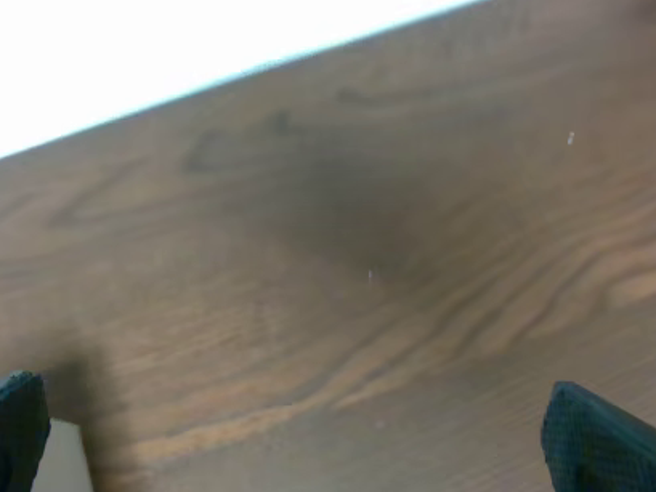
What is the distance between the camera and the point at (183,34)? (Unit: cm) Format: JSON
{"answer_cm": 46}

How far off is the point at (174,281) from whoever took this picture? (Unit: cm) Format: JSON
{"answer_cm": 44}

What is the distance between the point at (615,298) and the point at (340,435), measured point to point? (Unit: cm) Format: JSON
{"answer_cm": 23}

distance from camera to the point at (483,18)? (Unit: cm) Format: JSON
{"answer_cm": 55}

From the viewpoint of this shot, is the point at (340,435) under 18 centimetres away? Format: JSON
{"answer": false}

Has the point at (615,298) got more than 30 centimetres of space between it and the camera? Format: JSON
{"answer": true}

